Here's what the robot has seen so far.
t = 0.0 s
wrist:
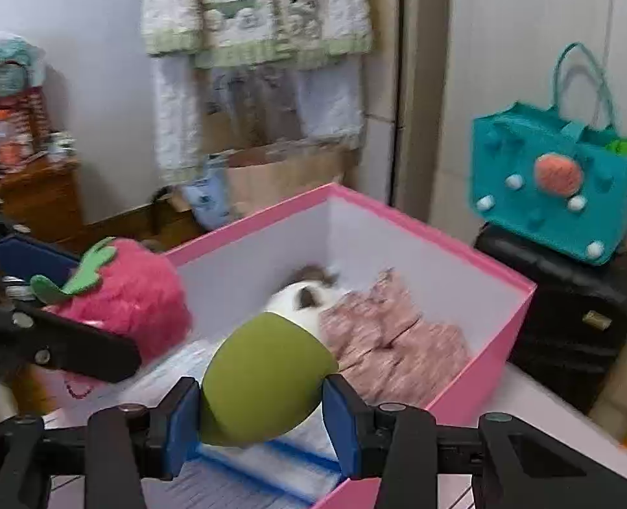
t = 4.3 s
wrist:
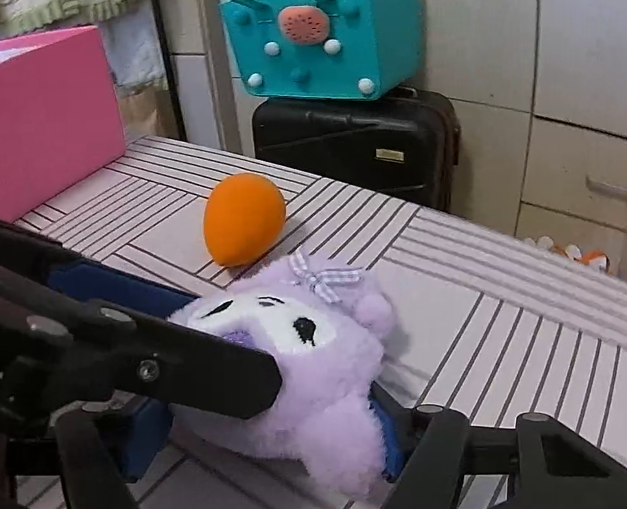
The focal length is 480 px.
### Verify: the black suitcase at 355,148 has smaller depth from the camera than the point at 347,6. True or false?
false

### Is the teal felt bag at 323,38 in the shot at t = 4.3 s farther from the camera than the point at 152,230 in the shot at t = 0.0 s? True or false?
false

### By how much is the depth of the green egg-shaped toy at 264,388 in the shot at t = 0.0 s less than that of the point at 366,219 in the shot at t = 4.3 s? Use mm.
137 millimetres

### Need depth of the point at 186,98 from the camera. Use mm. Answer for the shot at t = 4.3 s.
1390 millimetres

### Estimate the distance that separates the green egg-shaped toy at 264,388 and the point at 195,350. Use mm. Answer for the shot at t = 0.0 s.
270 millimetres

